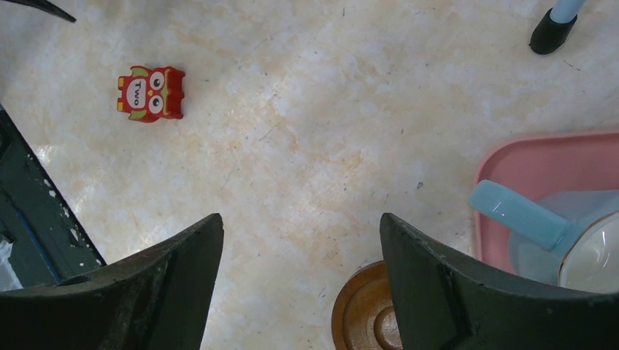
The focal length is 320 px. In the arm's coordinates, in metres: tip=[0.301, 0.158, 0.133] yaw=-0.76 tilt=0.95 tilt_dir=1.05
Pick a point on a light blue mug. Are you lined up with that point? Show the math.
Light blue mug: at (563, 236)
Going straight down, the gripper lands at: (347, 207)
Gap right in the image ≈ 0.110 m
Gap up in the image ≈ -0.004 m
Image right, in the arm's axes = (cos(yaw), sin(yaw)) = (cos(-0.76), sin(-0.76)) = (0.725, -0.689)
Image up, in the arm's axes = (-sin(yaw), cos(yaw)) = (0.689, 0.725)
Move = gap right × image right + gap up × image up = 0.110 × (0.725, -0.689) + (-0.004) × (0.689, 0.725) = (0.077, -0.079) m
Target = tip + move = (0.301, 0.158) + (0.077, -0.079) = (0.378, 0.079) m
Length of the move = √(0.077² + (-0.079)²) = 0.110 m
Lined up (within 0.02 m)? 0.110 ≥ 0.02, so no
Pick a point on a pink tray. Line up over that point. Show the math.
Pink tray: at (544, 165)
Going straight down, the gripper lands at: (347, 207)
Gap right in the image ≈ 0.141 m
Gap up in the image ≈ 0.032 m
Image right, in the arm's axes = (cos(yaw), sin(yaw)) = (cos(-0.76), sin(-0.76)) = (0.725, -0.689)
Image up, in the arm's axes = (-sin(yaw), cos(yaw)) = (0.689, 0.725)
Move = gap right × image right + gap up × image up = 0.141 × (0.725, -0.689) + 0.032 × (0.689, 0.725) = (0.124, -0.074) m
Target = tip + move = (0.301, 0.158) + (0.124, -0.074) = (0.425, 0.084) m
Length of the move = √(0.124² + (-0.074)²) = 0.144 m
Lined up to begin with (within 0.02 m)? 0.144 ≥ 0.02, so no
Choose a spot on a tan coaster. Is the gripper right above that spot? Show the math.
Tan coaster: at (364, 324)
Going straight down, the gripper lands at: (347, 207)
Gap right in the image ≈ 0.015 m
Gap up in the image ≈ -0.093 m
Image right, in the arm's axes = (cos(yaw), sin(yaw)) = (cos(-0.76), sin(-0.76)) = (0.725, -0.689)
Image up, in the arm's axes = (-sin(yaw), cos(yaw)) = (0.689, 0.725)
Move = gap right × image right + gap up × image up = 0.015 × (0.725, -0.689) + (-0.093) × (0.689, 0.725) = (-0.053, -0.078) m
Target = tip + move = (0.301, 0.158) + (-0.053, -0.078) = (0.248, 0.080) m
Length of the move = √((-0.053)² + (-0.078)²) = 0.094 m
Lined up (within 0.02 m)? 0.094 ≥ 0.02, so no
